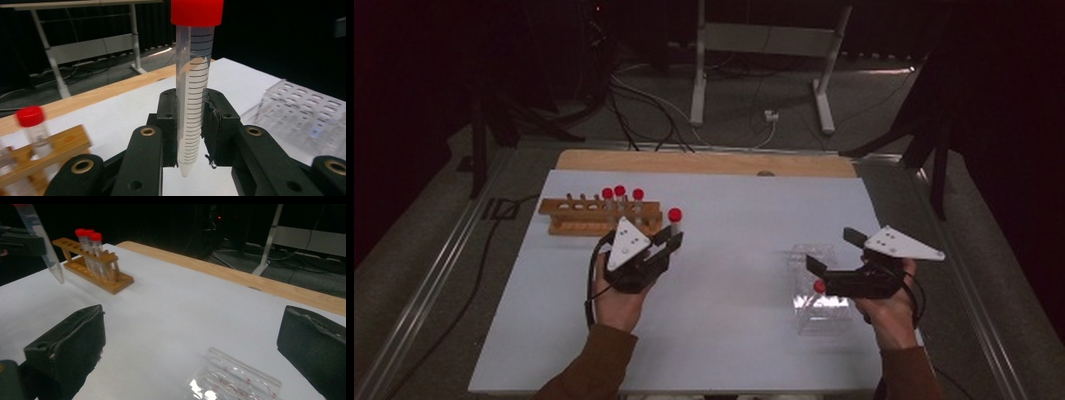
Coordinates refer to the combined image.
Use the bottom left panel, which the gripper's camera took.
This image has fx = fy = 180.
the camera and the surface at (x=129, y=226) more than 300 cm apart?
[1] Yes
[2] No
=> [2]
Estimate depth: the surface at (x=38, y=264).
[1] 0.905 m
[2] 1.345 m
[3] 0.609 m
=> [1]
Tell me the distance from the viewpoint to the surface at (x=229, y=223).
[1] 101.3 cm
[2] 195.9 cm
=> [2]
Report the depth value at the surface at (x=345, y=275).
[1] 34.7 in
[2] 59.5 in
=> [2]
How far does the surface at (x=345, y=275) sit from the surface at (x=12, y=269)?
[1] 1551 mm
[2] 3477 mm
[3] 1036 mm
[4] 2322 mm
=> [4]
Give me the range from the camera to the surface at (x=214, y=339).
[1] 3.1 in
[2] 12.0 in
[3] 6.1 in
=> [2]
